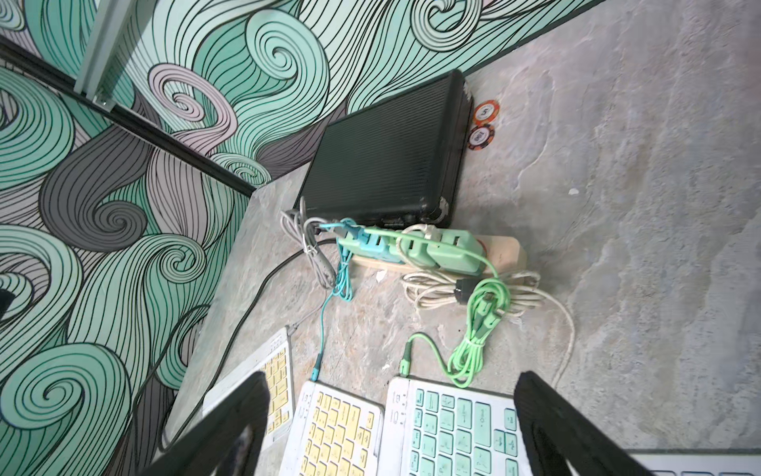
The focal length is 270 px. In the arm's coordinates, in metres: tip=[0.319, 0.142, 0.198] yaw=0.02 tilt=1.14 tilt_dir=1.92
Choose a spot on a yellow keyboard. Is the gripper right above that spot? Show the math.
Yellow keyboard: pixel (337, 448)
Where the gripper would land: (520, 408)
Gap right in the image ≈ -0.206 m
Gap up in the image ≈ -0.035 m
Image right, in the arm's axes = (cos(yaw), sin(yaw)) = (cos(0.02), sin(0.02)) = (1.000, 0.020)
Image up, in the arm's axes = (-sin(yaw), cos(yaw)) = (-0.020, 1.000)
Move = gap right × image right + gap up × image up = -0.206 × (1.000, 0.020) + (-0.035) × (-0.020, 1.000) = (-0.205, -0.039) m
Target = tip + move = (0.319, 0.142) + (-0.205, -0.039) = (0.114, 0.103) m
Length of the move = √((-0.205)² + (-0.039)²) = 0.209 m
Lined up (within 0.02 m)? 0.209 ≥ 0.02, so no
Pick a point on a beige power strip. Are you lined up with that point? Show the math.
Beige power strip: pixel (505, 253)
Where the gripper would land: (520, 408)
Gap right in the image ≈ 0.023 m (measured in the arm's xy plane; from this camera angle, the point appears left of the landing spot)
Gap up in the image ≈ 0.120 m
Image right, in the arm's axes = (cos(yaw), sin(yaw)) = (cos(0.02), sin(0.02)) = (1.000, 0.020)
Image up, in the arm's axes = (-sin(yaw), cos(yaw)) = (-0.020, 1.000)
Move = gap right × image right + gap up × image up = 0.023 × (1.000, 0.020) + 0.120 × (-0.020, 1.000) = (0.021, 0.120) m
Target = tip + move = (0.319, 0.142) + (0.021, 0.120) = (0.340, 0.262) m
Length of the move = √(0.021² + 0.120²) = 0.122 m
Lined up (within 0.02 m)? 0.122 ≥ 0.02, so no
